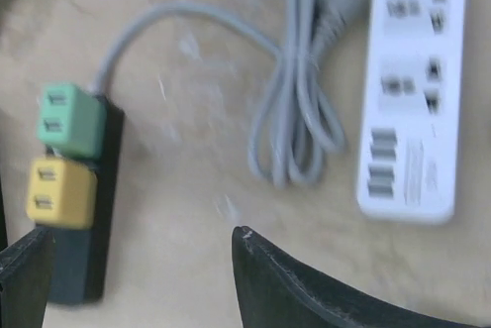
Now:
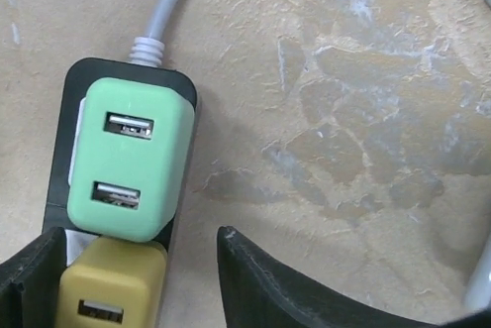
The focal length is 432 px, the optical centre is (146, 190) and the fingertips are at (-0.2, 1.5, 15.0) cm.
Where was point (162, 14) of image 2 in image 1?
[100, 74]
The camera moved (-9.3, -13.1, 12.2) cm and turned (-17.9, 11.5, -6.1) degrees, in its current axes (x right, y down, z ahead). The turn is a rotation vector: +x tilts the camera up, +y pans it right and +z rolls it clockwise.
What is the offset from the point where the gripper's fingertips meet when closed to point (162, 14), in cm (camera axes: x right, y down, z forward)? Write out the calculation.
In image 1: (100, 74)
Lens distortion: small
With the camera's turn undone = (100, 74) rotated by (17.9, -11.5, 6.1) degrees = (18, -110)
Shift in x = 18 - 162 = -144 px
Pixels from centre = 18 - 146 = -128 px
Depth = (focal length * move right - pixels from centre * move ahead) / shift = (432 * (-9.3) - (-128) * 12.2) / (-144) = (-4017.6 - (-1561.6)) / (-144) = -2456 / (-144) = 17.1 cm
Right of the camera = (x - centre x) * depth / focal length = (162 - 146) * 17.1 / 432 = 0.6 cm
Down from the camera = (y - centre y) * depth / focal length = (14 - 190) * 17.1 / 432 = -7.0 cm
Offset = (right, down, depth) - fingertips = (0.6, -7.0, 17.1) - (-0.2, 1.5, 15.0) = (0.8, -8.5, 2.1) cm
Would closing now pinch that exact spot? no
